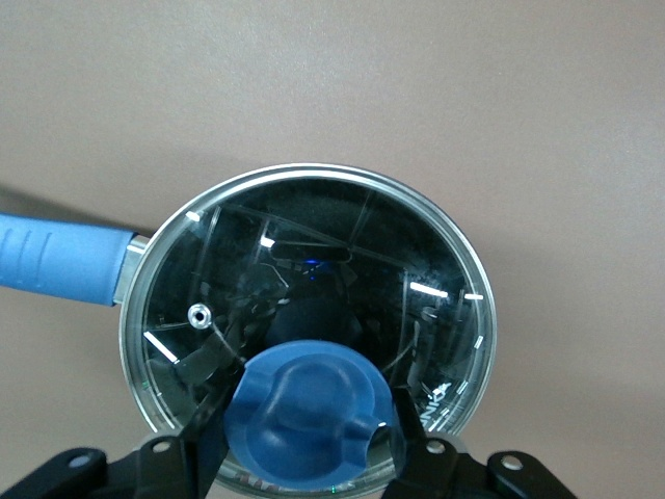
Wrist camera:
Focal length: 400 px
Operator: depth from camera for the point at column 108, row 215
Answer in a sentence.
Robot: Measured from the camera, the point at column 108, row 215 is 25.1 cm away.
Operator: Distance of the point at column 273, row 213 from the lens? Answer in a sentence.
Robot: Along the camera's viewing axis, the point at column 273, row 213 is 18.0 cm out.
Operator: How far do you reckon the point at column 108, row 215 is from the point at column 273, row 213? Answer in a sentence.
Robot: Between the point at column 108, row 215 and the point at column 273, row 213, the distance is 13.5 cm.
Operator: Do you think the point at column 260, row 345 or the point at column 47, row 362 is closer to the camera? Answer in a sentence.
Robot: Looking at the point at column 260, row 345 and the point at column 47, row 362, what sits nearer the lens is the point at column 260, row 345.
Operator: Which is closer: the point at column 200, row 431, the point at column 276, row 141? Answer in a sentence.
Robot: Between the point at column 276, row 141 and the point at column 200, row 431, the nearer to the camera turns out to be the point at column 200, row 431.
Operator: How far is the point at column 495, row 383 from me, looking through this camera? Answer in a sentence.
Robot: From the viewpoint of this photo, the point at column 495, row 383 is 29.3 cm away.
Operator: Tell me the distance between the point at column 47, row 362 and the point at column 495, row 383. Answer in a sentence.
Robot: The point at column 47, row 362 and the point at column 495, row 383 are 31.6 cm apart.
